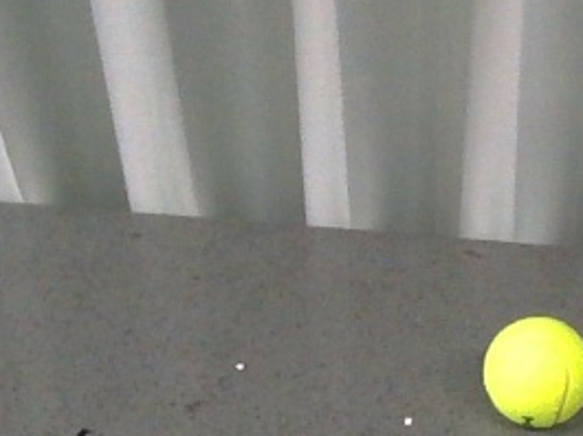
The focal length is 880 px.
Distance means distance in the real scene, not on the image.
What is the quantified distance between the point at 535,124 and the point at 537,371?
264mm

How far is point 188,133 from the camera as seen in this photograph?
772 mm

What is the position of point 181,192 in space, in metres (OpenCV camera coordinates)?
(-0.092, -0.020, 0.797)

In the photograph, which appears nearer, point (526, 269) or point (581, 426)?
point (581, 426)

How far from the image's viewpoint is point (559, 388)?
0.486 meters

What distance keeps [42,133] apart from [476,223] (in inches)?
15.15

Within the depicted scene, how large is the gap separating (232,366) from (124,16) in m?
0.296

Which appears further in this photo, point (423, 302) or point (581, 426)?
point (423, 302)

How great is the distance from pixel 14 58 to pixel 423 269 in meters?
0.378

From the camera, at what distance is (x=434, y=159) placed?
0.747 metres

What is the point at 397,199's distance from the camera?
771mm

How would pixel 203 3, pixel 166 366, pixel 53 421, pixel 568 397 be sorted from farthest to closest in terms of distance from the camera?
pixel 203 3
pixel 166 366
pixel 53 421
pixel 568 397

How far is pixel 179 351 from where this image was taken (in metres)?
0.614

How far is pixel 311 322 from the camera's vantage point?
0.638 meters

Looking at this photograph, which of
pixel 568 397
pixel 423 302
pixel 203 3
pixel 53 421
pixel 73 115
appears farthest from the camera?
pixel 73 115

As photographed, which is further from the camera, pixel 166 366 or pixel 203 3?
pixel 203 3

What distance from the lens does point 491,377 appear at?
1.684ft

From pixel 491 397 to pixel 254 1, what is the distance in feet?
1.229

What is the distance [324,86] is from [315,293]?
6.52 inches

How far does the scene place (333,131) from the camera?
0.731 m

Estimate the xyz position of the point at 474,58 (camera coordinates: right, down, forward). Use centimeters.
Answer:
(14.2, -12.4, 68.3)

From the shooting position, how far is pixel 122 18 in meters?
0.726

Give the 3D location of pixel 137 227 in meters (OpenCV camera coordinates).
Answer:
(-0.128, 0.010, 0.785)
